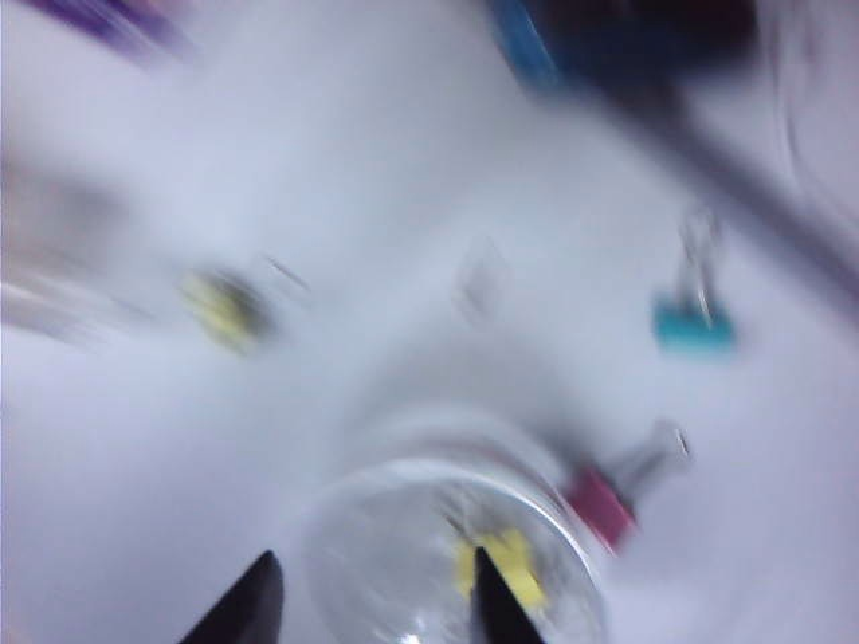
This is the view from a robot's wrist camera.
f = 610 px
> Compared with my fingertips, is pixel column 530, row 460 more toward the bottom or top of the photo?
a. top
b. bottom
a. top
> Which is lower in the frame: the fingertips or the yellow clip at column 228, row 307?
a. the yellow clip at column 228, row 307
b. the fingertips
b. the fingertips
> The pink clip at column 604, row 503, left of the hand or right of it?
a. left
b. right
b. right
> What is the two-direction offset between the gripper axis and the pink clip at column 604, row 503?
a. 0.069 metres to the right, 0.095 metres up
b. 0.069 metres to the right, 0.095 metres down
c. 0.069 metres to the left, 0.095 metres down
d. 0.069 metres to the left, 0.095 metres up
b. 0.069 metres to the right, 0.095 metres down
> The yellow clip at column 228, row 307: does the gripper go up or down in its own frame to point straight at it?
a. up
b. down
b. down
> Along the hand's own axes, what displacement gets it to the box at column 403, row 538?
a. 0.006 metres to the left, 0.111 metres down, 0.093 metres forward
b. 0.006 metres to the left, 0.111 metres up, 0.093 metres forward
a. 0.006 metres to the left, 0.111 metres down, 0.093 metres forward
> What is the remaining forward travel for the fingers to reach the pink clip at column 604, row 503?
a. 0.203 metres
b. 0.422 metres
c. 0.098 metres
c. 0.098 metres
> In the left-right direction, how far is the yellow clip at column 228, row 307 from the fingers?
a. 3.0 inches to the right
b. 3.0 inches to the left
b. 3.0 inches to the left
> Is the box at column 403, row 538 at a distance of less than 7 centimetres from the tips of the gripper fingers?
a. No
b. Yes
a. No
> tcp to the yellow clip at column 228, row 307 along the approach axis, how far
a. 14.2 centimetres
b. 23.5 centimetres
a. 14.2 centimetres
